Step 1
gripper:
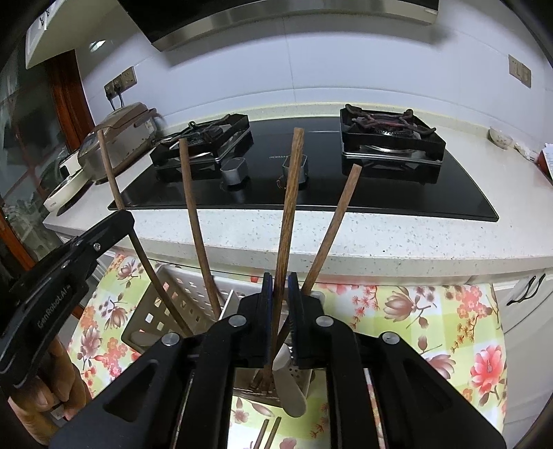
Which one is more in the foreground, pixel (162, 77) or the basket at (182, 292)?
the basket at (182, 292)

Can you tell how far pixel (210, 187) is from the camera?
about 0.363 m

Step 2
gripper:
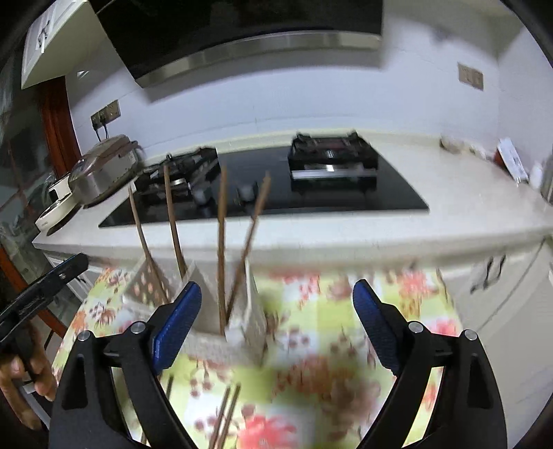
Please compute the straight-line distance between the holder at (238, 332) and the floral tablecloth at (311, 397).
about 0.142 m

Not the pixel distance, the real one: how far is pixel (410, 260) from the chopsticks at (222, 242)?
about 0.333 m

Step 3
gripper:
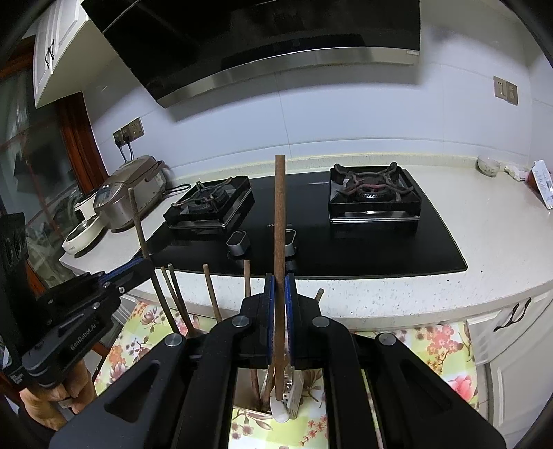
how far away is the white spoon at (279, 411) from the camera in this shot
about 0.172 m

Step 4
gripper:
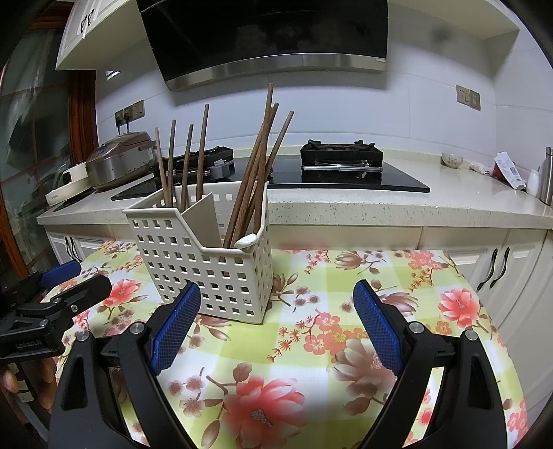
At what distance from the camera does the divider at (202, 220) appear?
about 0.228 m

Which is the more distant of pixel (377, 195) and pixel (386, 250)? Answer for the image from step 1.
pixel (377, 195)

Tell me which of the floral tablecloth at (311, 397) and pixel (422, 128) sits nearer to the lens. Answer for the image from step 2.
the floral tablecloth at (311, 397)

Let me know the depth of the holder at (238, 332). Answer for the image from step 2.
about 0.183 m

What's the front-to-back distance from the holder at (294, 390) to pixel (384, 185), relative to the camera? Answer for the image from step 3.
about 0.230 m

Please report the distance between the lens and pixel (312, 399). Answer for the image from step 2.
about 0.203 m

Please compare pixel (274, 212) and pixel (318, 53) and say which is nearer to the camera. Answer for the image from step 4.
pixel (274, 212)

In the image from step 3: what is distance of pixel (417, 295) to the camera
about 0.268 m

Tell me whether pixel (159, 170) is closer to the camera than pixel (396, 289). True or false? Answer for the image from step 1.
false

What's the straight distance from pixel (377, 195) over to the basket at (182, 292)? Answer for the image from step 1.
about 0.278 m

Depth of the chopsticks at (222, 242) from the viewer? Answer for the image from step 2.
about 0.186 m

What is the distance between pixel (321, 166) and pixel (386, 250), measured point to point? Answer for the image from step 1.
about 0.201 m

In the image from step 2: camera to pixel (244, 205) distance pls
about 0.404 m

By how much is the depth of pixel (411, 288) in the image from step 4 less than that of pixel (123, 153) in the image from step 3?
0.651 m

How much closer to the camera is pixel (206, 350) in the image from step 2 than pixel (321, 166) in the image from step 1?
0.141 m

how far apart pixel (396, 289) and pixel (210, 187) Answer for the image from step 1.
about 0.353 m

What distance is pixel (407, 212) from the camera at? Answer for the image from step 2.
about 0.328 m

